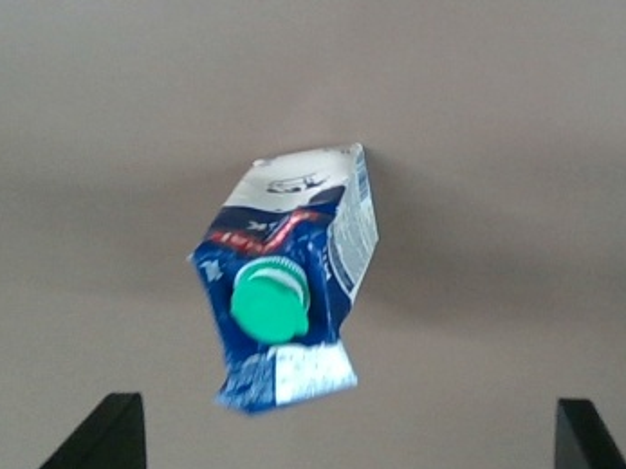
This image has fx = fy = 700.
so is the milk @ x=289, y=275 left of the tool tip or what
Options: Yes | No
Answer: Yes
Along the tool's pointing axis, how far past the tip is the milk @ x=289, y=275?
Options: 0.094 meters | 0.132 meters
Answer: 0.132 meters
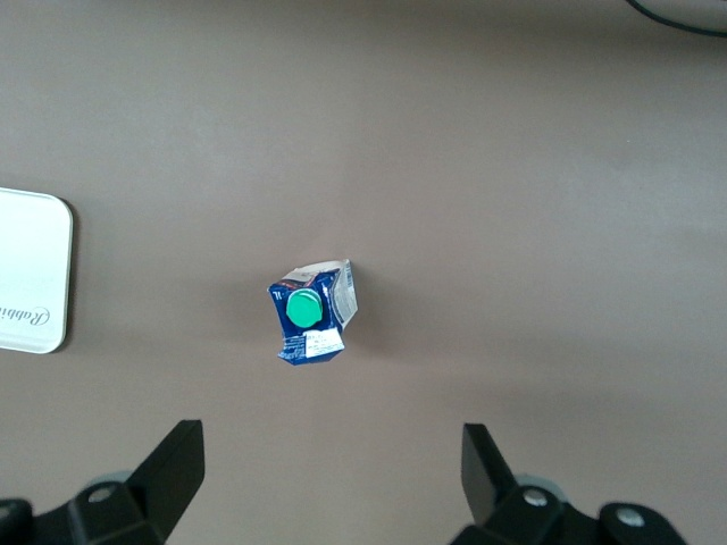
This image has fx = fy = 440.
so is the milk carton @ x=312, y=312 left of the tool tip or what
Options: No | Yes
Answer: Yes
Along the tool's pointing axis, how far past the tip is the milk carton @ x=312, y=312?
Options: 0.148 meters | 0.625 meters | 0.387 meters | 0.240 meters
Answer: 0.240 meters
